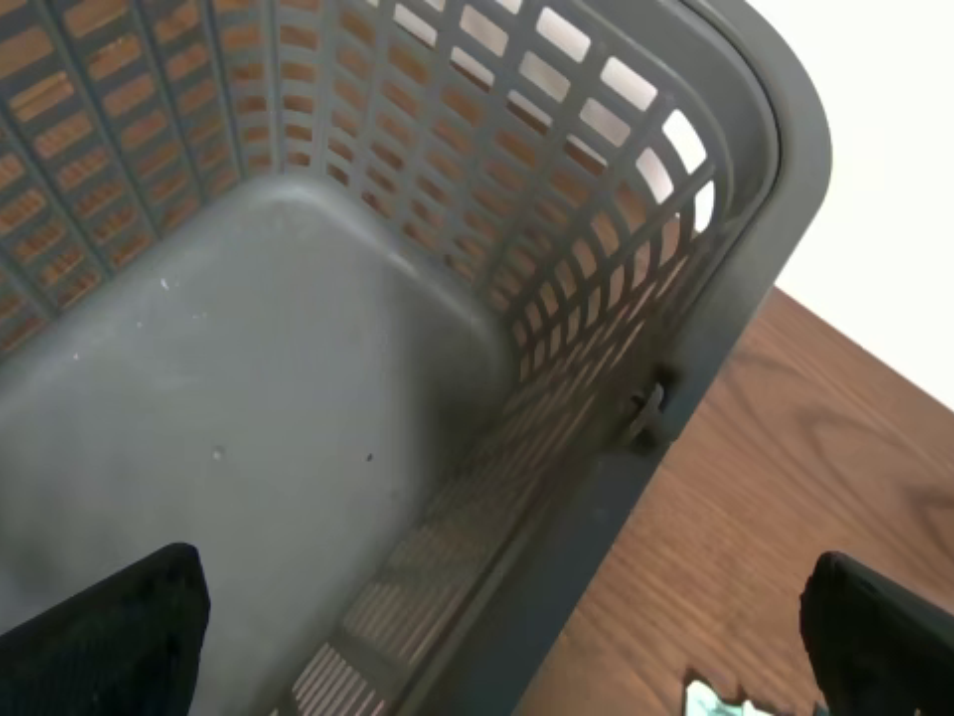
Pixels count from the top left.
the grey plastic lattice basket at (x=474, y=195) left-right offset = Left 2.0 centimetres.
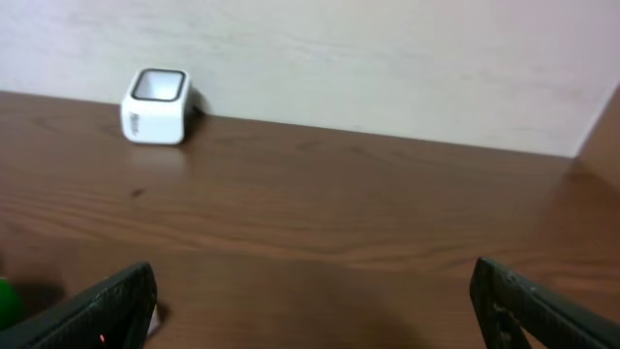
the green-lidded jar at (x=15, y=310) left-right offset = Left 20.0 centimetres.
